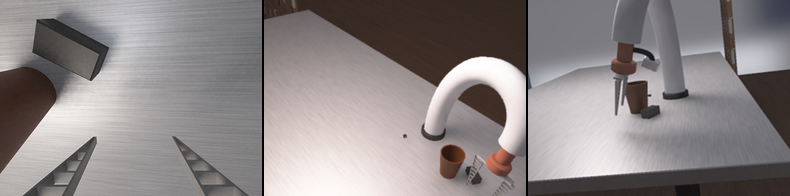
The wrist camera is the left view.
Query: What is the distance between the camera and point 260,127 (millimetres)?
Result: Somewhere near 160 millimetres.
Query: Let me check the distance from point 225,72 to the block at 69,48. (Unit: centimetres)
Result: About 13.6 centimetres, straight-line.
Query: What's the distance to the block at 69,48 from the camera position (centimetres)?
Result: It's about 12.0 centimetres away.
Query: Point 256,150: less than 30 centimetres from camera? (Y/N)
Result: Y
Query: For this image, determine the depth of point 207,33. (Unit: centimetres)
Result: Roughly 12.5 centimetres.
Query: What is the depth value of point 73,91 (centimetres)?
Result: The camera is 16.9 centimetres from point 73,91.
